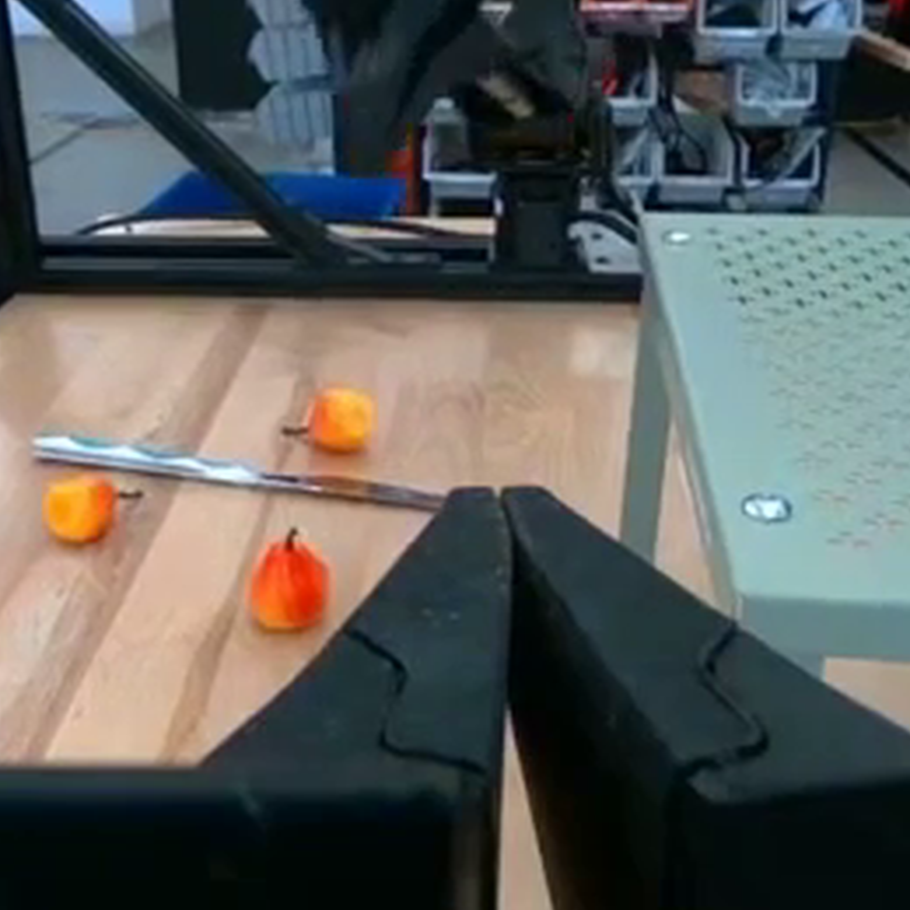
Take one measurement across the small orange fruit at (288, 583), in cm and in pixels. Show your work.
Physical size ≈ 3.5 cm
Edges: (288, 533), (288, 628)
Size in the image = 628 - 533 = 95 px
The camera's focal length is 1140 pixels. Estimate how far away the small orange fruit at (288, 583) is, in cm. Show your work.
Depth = focal length * physical size / size in the image = 1140 * 3.5 / 95 = 42.0 cm
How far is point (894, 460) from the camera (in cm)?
23.3
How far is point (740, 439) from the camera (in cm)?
24.3
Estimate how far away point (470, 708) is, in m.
0.06
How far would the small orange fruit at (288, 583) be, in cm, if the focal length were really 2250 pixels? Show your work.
Depth = focal length * physical size / size in the image = 2250 * 3.5 / 95 = 82.9 cm
